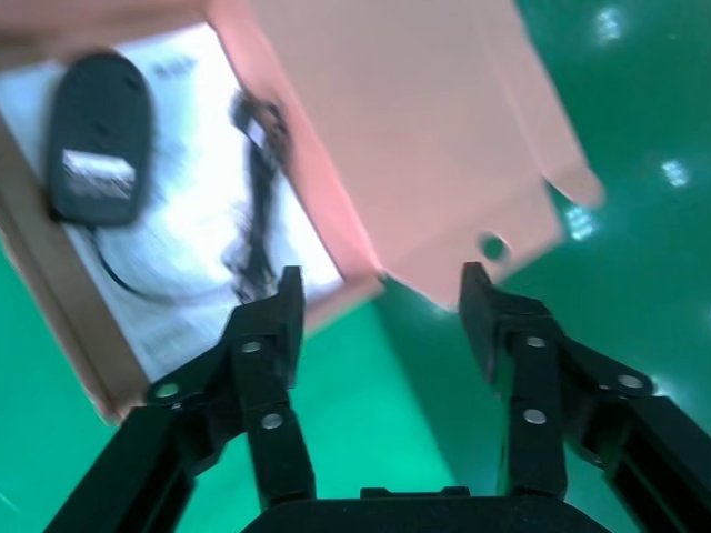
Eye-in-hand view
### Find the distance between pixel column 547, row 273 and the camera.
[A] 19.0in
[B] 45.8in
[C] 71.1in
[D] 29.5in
A

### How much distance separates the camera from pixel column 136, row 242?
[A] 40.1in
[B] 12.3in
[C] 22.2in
B

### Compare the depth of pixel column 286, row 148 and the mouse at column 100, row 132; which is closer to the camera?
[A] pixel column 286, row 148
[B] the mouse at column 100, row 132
B

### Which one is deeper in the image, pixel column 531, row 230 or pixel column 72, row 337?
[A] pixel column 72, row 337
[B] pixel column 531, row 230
B

